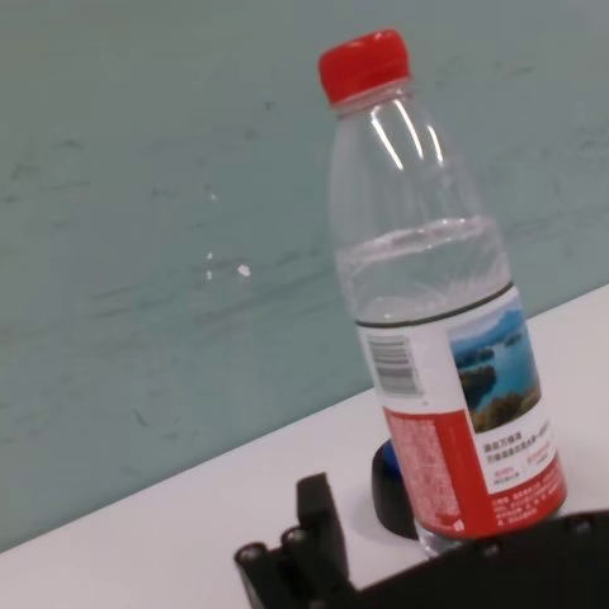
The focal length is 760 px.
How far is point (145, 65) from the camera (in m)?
0.520
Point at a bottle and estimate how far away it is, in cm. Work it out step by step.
Location: (421, 259)
Edge pixels: (350, 311), (507, 262)
Size in the image = sqrt((507 - 350)^2 + (311 - 262)^2) = 164 px
Real size ≈ 6.2 cm
Distance from the camera = focal length * real size / size in the image = 760 * 6.2 / 164 = 28.7 cm
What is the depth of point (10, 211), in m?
0.497
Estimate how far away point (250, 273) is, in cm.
56.6
